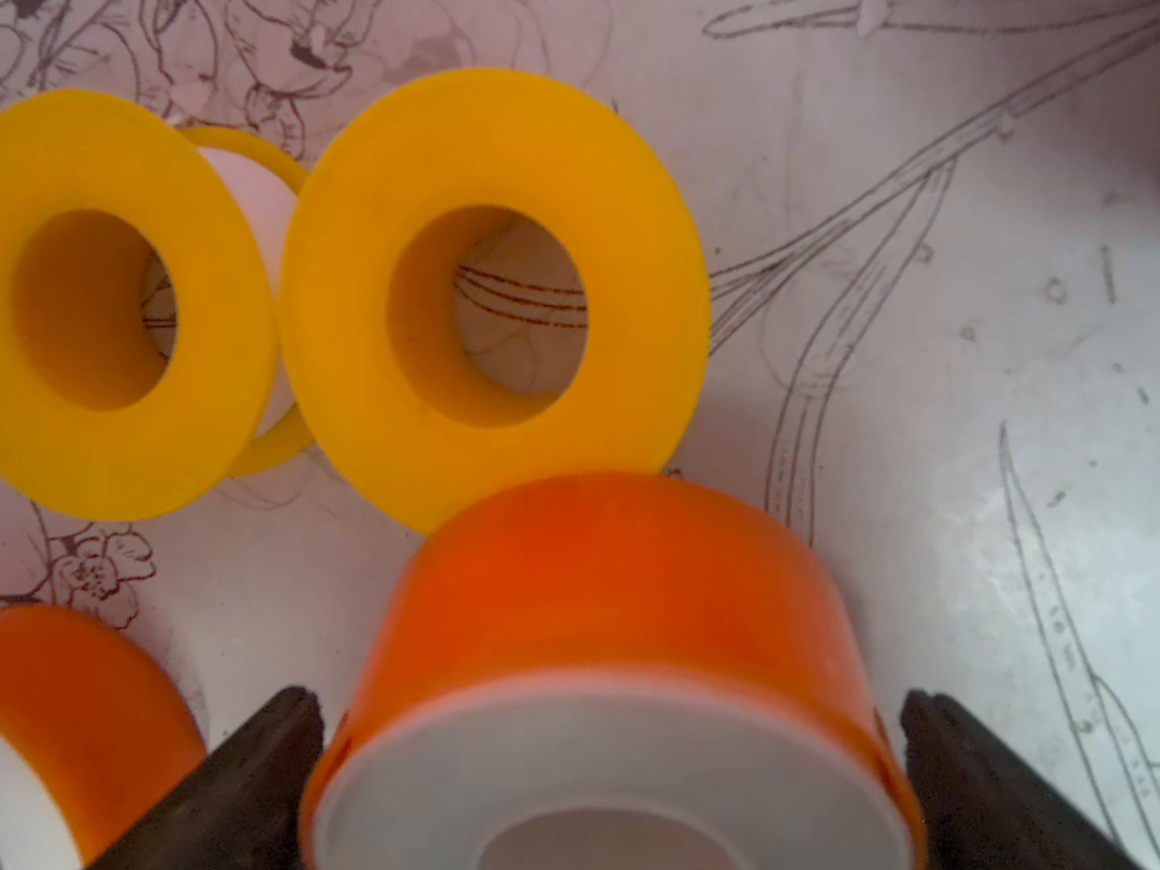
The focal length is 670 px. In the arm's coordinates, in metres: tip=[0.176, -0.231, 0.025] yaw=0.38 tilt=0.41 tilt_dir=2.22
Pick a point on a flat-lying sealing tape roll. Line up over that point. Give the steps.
Flat-lying sealing tape roll: at (481, 145)
Where the gripper would land: (633, 658)
Offset right in the image ~ -0.017 m
Offset up in the image ~ 0.076 m
Image right, in the arm's axes = (cos(yaw), sin(yaw)) = (cos(0.38), sin(0.38)) = (0.929, 0.371)
Image up, in the arm's axes = (-sin(yaw), cos(yaw)) = (-0.371, 0.929)
Move = offset right * image right + offset up * image up = -0.017 * (0.929, 0.371) + 0.076 * (-0.371, 0.929) = (-0.044, 0.064) m
Goal = tip + move = (0.176, -0.231) + (-0.044, 0.064) = (0.132, -0.167) m
Distance to move = sqrt((-0.044)**2 + 0.064**2) = 0.078 m
Already lined up (within 0.02 m)? 0.078 >= 0.02, so no
